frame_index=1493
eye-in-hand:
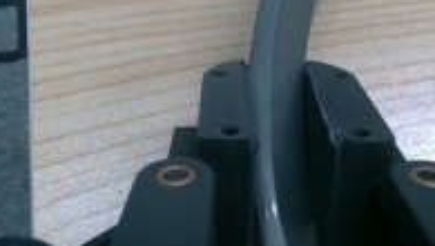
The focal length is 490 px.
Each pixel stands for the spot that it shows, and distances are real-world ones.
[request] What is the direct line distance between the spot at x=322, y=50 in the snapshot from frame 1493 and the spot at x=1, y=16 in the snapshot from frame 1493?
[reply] around 870 mm
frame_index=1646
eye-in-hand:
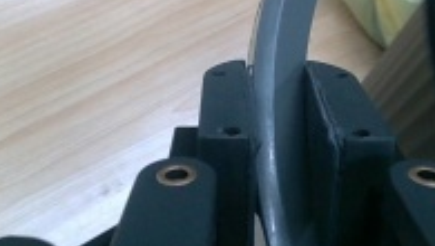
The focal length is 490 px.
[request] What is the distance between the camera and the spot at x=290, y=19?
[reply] around 106 mm
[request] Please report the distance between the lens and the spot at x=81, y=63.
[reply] around 410 mm
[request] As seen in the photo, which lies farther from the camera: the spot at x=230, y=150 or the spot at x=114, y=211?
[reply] the spot at x=114, y=211
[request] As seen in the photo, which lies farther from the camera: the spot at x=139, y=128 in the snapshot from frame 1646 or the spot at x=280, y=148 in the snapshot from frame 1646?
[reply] the spot at x=139, y=128 in the snapshot from frame 1646
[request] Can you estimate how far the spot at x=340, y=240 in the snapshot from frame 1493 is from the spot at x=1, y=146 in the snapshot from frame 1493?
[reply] around 786 mm
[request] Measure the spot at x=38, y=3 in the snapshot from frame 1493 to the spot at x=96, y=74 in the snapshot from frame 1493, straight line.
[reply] around 27 mm
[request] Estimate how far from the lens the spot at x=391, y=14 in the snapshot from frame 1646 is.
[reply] around 415 mm
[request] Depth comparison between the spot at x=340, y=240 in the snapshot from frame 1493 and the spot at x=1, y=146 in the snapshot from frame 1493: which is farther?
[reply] the spot at x=1, y=146 in the snapshot from frame 1493
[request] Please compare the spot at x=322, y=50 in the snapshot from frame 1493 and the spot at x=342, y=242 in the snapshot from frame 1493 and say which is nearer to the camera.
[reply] the spot at x=342, y=242 in the snapshot from frame 1493
